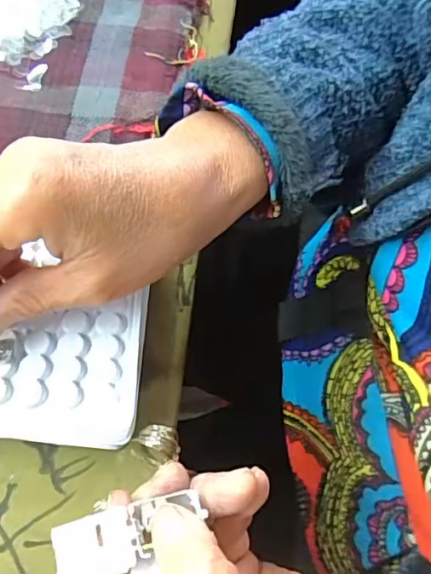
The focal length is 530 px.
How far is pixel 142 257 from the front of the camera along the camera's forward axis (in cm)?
20.3

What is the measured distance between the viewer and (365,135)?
27.1cm

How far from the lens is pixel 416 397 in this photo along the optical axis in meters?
0.280

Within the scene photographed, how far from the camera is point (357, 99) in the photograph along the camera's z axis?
25.4 centimetres

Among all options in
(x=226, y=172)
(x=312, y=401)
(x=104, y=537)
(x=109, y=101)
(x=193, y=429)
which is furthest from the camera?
(x=193, y=429)

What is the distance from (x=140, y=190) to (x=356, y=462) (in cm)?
24.0

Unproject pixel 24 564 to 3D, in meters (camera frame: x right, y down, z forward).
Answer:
(-0.083, 0.118, 0.224)

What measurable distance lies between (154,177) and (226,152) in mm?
42

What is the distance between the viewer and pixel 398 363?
28.9cm

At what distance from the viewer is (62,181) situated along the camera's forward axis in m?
0.175

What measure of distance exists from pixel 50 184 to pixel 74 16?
269 millimetres

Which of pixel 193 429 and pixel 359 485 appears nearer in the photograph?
pixel 359 485

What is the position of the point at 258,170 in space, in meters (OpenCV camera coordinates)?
(0.017, -0.051, 0.232)

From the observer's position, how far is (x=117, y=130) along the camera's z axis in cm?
32.1

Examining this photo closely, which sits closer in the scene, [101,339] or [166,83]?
[101,339]

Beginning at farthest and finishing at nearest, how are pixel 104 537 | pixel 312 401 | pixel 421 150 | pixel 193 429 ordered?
pixel 193 429, pixel 312 401, pixel 421 150, pixel 104 537

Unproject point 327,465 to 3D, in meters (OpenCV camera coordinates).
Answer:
(0.069, 0.115, 0.365)

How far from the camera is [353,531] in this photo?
34.9cm

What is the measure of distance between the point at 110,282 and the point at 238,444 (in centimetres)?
36.6

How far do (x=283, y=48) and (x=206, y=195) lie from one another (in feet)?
0.309

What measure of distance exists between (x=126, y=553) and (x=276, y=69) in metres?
0.208

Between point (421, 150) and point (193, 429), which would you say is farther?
point (193, 429)

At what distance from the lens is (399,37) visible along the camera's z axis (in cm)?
28.3
